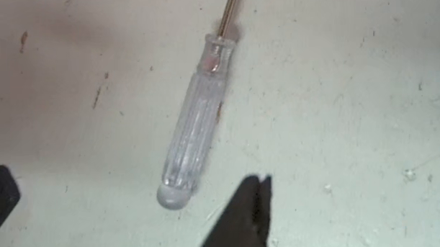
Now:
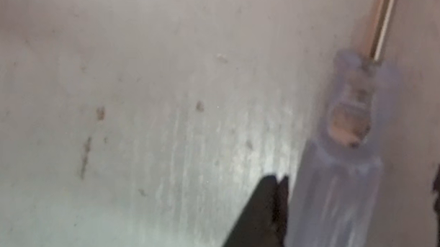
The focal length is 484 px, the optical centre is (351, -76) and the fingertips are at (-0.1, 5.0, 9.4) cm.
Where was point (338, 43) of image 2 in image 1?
[208, 31]
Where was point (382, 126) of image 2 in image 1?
[225, 65]
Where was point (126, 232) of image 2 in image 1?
[111, 134]
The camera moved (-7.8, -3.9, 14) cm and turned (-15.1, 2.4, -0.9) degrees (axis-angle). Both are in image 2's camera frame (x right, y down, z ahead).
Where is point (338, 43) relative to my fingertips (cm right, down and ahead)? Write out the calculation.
Same point in image 1: (208, 31)
Lens distortion: small
Without the rotation = (208, 31) rotated by (15.1, -2.4, 0.9) degrees = (188, -100)
Shift in x = 188 - 338 = -150 px
Pixels from centre = 188 - 351 = -163 px
Depth = (focal length * move right - pixels from centre * move ahead) / shift = (484 * (-7.8) - (-163) * 14) / (-150) = (-3775.2 - (-2282)) / (-150) = -1493.2 / (-150) = 10.0 cm
Right of the camera: about -0.3 cm
Down from the camera: about 2.3 cm
From the fingertips = (right, down, depth) - fingertips = (-0.3, 2.3, 10.0) - (-0.1, 5.0, 9.4) = (-0.2, -2.7, 0.6) cm
Would closing now pinch that exact spot? no
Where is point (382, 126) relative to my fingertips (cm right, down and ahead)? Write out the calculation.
Same point in image 1: (225, 65)
Lens distortion: small
Without the rotation = (225, 65) rotated by (15.1, -2.4, 0.9) degrees = (207, -68)
Shift in y = -68 - 126 = -194 px
Pixels from centre = -68 - (-76) = 8 px
Depth = (focal length * move down - pixels from centre * move ahead) / shift = (484 * (-3.9) - 8 * 14) / (-194) = (-1887.6 - 112) / (-194) = -1999.6 / (-194) = 10.3 cm
Right of the camera: about 0.7 cm
Down from the camera: about 4.0 cm
From the fingertips = (right, down, depth) - fingertips = (0.7, 4.0, 10.3) - (-0.1, 5.0, 9.4) = (0.8, -1.0, 0.9) cm
Would closing now pinch that exact spot? maybe
